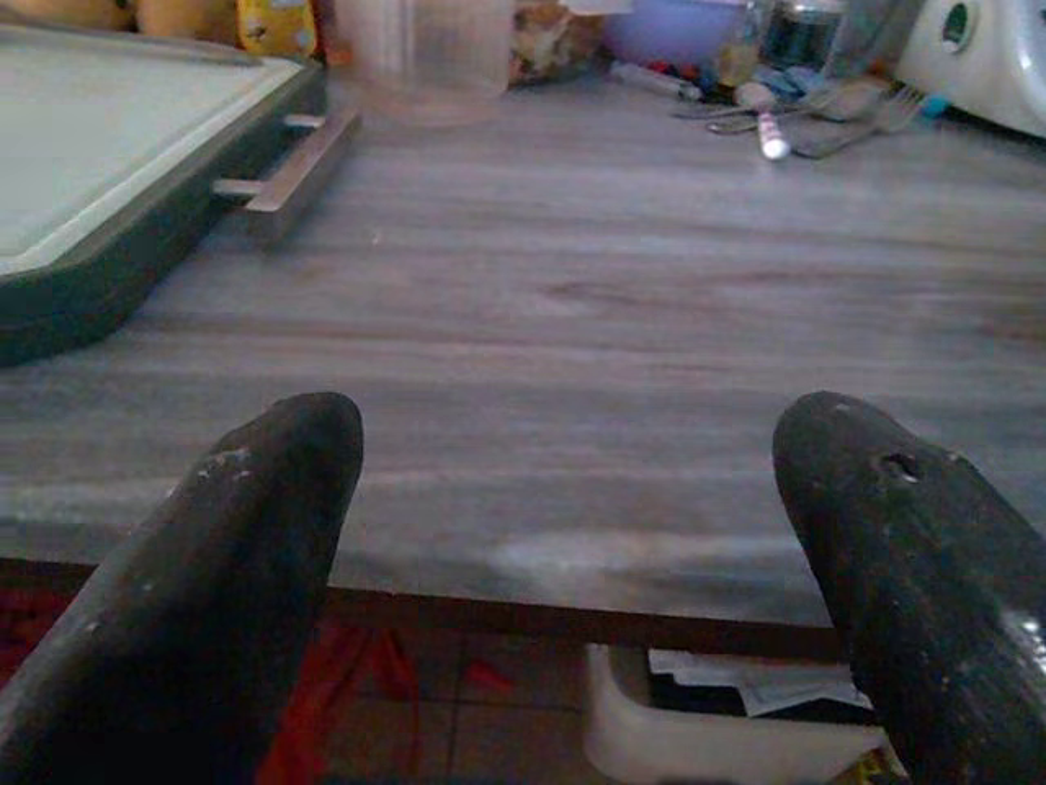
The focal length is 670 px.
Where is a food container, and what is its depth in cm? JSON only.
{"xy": [430, 58], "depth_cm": 36.5}
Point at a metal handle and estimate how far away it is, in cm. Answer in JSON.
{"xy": [278, 197], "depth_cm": 23.4}
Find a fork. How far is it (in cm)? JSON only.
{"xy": [899, 110], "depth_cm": 53.0}
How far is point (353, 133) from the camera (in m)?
0.331
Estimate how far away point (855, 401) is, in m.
0.095
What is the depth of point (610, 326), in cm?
21.9
